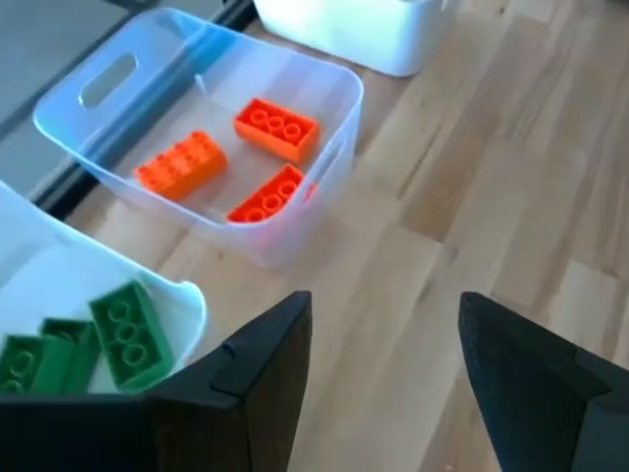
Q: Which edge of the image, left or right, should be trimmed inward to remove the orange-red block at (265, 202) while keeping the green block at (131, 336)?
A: Right
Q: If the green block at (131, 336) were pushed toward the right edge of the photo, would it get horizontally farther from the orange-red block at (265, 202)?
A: No
